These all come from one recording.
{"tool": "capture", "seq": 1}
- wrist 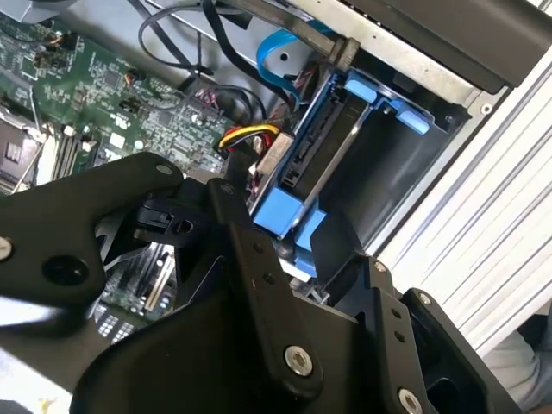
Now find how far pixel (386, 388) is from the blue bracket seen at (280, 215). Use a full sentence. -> The actual distance between the blue bracket seen at (280, 215) and pixel (386, 388) is close to 0.140 m.
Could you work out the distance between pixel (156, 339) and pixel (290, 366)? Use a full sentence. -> Pixel (290, 366) lies at a distance from pixel (156, 339) of about 0.025 m.
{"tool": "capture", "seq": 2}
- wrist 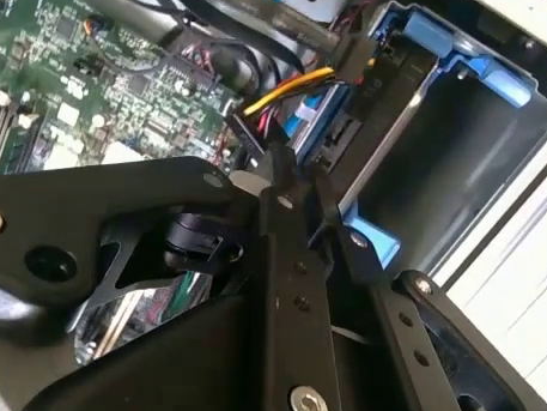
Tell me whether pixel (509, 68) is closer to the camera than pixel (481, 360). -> No
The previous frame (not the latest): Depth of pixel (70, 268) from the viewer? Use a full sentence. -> Seen from the camera, pixel (70, 268) lies at a depth of 0.066 m.
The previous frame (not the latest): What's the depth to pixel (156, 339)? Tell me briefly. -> Pixel (156, 339) has a depth from the camera of 0.062 m.
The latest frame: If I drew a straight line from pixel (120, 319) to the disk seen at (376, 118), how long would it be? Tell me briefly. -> Straight-line distance, pixel (120, 319) to the disk seen at (376, 118): 0.288 m.
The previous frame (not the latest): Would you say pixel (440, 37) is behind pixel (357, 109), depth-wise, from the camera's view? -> No
